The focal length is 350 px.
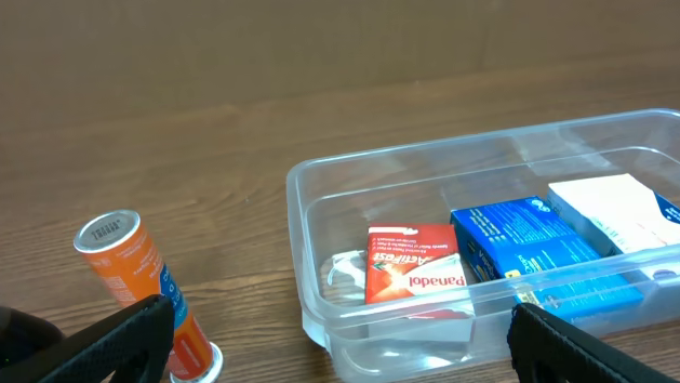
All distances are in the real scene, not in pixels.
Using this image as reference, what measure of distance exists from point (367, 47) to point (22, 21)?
0.483 metres

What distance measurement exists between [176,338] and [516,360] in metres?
0.180

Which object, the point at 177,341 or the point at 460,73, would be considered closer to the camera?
the point at 177,341

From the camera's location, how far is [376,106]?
21.38 inches

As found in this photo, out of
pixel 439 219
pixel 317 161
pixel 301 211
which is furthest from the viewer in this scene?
pixel 439 219

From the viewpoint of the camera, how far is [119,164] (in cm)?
46.0

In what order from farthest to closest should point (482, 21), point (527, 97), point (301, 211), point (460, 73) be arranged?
point (460, 73) > point (482, 21) > point (527, 97) > point (301, 211)

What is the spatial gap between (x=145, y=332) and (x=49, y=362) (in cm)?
2.4

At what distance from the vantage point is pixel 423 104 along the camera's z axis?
539 mm

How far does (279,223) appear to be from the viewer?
0.351m

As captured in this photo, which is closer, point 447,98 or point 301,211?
point 301,211

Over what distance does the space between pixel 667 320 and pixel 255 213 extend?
34.6cm

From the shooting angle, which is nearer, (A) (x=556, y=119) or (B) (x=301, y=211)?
(B) (x=301, y=211)

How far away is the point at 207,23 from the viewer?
0.511 metres

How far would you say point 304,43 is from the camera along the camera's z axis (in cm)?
55.0

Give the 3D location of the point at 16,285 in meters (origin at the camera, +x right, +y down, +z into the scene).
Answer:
(-0.288, 0.083, 0.310)

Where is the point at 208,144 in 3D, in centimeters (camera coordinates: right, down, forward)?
(-18.3, -6.5, 48.6)

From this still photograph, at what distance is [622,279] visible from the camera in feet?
0.675

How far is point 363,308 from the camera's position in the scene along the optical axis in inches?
6.50

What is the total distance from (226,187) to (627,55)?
74.7 centimetres

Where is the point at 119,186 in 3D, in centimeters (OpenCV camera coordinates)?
(-26.7, -0.6, 42.2)

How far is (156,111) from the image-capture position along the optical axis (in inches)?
22.64

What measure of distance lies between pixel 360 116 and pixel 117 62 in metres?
0.373
